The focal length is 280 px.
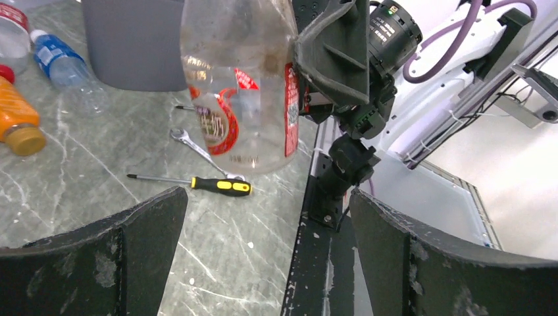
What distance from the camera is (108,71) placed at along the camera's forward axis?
1.756 feet

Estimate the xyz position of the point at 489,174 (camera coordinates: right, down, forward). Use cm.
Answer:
(69.4, 4.9, 92.4)

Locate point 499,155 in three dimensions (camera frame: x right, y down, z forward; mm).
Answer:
(694, -13, 883)

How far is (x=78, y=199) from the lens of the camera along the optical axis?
0.392 metres

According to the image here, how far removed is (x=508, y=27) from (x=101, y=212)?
1.956 ft

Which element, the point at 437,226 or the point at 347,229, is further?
the point at 437,226

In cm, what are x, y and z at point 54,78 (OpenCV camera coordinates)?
(-38.3, -13.9, 48.0)

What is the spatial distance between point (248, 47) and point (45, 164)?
16.70 inches

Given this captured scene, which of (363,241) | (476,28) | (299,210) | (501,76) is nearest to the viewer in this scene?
(363,241)

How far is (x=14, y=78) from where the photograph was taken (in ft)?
1.460

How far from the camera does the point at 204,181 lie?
0.479 m

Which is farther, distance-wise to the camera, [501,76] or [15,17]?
[501,76]

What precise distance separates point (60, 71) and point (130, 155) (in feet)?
0.621

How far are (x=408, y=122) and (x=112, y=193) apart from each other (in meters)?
0.480

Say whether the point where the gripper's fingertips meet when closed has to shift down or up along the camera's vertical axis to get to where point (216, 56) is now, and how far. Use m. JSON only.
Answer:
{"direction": "up", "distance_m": 0.067}

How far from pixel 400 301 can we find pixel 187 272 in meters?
0.359

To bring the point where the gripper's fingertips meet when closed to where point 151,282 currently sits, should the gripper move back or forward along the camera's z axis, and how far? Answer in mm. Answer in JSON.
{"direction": "back", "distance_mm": 39}

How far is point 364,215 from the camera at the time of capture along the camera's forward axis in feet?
0.405

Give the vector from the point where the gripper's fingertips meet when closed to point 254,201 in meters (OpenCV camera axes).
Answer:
(-0.036, 0.057, 0.368)

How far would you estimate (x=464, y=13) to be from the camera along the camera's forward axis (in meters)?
0.369

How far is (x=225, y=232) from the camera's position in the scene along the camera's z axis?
45.2cm

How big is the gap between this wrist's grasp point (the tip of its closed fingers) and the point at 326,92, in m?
0.067

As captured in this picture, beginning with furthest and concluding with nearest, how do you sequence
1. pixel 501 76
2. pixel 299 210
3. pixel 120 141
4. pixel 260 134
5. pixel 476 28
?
pixel 501 76
pixel 299 210
pixel 120 141
pixel 476 28
pixel 260 134

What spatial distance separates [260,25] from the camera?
0.431 feet

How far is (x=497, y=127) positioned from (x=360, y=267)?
0.668 m

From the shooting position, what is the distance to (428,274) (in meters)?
0.071

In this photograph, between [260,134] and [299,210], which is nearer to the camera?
[260,134]
